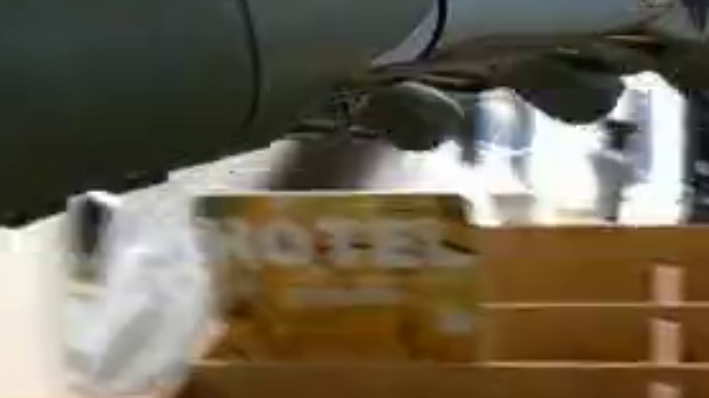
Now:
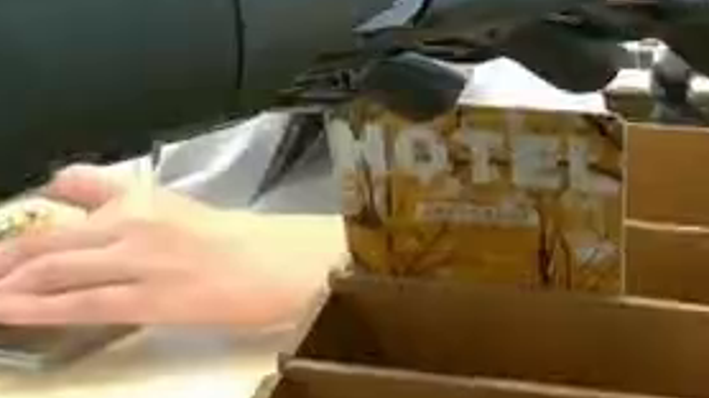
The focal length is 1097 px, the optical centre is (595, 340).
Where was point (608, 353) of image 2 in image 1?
out of view
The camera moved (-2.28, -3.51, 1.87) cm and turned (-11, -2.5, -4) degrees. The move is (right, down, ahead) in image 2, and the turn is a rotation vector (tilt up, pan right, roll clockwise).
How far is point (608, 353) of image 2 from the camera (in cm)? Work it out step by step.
In image 1: out of view, so can't triangulate
Depth ≈ 21.5 cm
